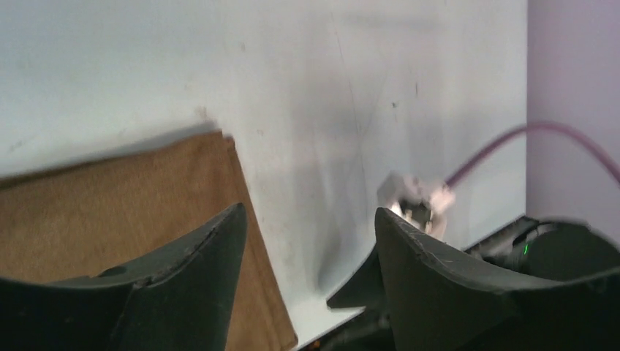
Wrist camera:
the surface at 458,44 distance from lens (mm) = 452
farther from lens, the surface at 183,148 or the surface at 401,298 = surface at 183,148
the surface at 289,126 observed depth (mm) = 314
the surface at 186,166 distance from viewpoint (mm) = 257
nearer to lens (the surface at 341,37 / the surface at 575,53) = surface at 341,37
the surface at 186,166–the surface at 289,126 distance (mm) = 107
